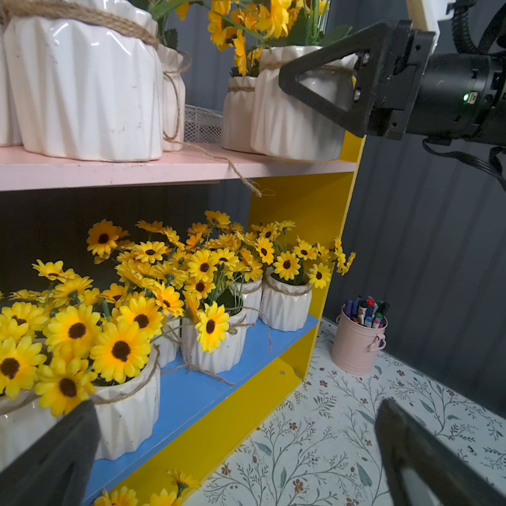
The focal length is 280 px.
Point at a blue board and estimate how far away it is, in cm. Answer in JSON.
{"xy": [195, 392], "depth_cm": 35.4}
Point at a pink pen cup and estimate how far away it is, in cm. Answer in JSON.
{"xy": [358, 340], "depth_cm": 59.4}
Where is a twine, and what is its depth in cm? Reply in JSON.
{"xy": [107, 20], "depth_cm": 15.1}
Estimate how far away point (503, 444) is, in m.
0.505
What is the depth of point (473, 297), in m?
0.612
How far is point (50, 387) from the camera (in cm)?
16.7
